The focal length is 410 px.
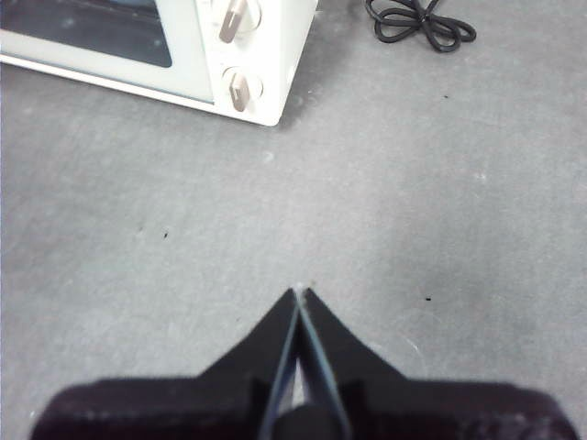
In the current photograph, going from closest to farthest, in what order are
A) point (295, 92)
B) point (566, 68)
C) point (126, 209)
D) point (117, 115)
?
point (126, 209) < point (117, 115) < point (295, 92) < point (566, 68)

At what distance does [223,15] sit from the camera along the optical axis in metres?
0.301

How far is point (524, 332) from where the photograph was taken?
372 millimetres

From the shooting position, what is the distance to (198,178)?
0.413 metres

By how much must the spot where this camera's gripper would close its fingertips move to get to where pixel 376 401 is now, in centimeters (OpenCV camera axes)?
(1.0, -0.2, -8.0)

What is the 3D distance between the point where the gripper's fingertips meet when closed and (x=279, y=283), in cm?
24.3

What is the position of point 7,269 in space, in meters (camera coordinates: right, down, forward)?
(-0.254, 0.044, 0.359)

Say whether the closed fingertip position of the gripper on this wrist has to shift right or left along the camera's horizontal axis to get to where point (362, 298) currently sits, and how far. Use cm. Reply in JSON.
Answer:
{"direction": "right", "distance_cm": 5.6}

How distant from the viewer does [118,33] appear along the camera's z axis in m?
0.361

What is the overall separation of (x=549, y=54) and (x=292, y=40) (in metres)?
0.367

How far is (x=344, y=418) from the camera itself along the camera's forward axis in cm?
6.9

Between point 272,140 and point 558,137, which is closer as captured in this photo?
point 272,140

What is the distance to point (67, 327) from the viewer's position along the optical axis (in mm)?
343

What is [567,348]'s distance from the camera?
36.8cm

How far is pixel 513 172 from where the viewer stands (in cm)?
44.5

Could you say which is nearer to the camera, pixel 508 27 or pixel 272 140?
pixel 272 140

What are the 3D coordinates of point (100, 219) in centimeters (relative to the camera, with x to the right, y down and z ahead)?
(-18.6, 0.1, 38.6)

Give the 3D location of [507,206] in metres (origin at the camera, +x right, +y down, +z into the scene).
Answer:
(0.212, -0.012, 0.427)

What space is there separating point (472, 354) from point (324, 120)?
0.275 metres

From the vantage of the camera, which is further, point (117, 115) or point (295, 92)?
point (295, 92)

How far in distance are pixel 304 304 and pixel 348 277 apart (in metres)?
0.272

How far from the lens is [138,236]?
1.252ft

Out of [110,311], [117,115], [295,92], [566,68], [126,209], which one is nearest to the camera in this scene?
[110,311]

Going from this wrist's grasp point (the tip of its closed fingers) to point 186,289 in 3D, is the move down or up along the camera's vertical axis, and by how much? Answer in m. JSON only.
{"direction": "down", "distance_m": 0.036}

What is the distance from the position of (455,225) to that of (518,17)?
33.9 cm

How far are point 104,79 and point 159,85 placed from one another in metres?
0.062

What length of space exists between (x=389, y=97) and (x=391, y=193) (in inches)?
5.03
